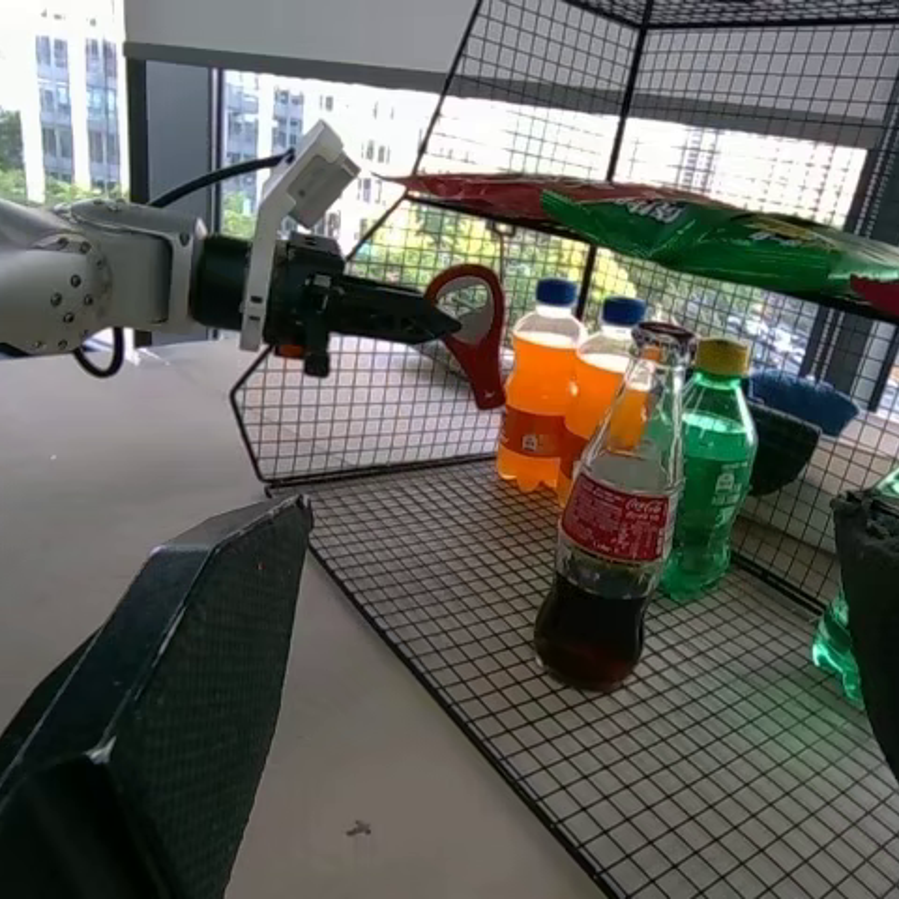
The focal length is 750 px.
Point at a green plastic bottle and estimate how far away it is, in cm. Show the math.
Position in the image: (720, 429)
Opposite edges: (699, 597), (729, 342)
Apparent size = sqrt((729 - 699)^2 + (597 - 342)^2) = 257 px
Physical size ≈ 15.3 cm
Distance from the camera = focal length * physical size / apparent size = 750 * 15.3 / 257 = 44.6 cm
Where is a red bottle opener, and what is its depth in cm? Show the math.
Position in the image: (474, 345)
Opposite edges: (448, 347), (502, 326)
Apparent size = sqrt((502 - 448)^2 + (347 - 326)^2) = 58 px
Physical size ≈ 3.3 cm
Distance from the camera = focal length * physical size / apparent size = 750 * 3.3 / 58 = 42.7 cm
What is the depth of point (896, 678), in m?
0.08
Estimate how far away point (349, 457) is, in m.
0.55
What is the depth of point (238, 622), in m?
0.08
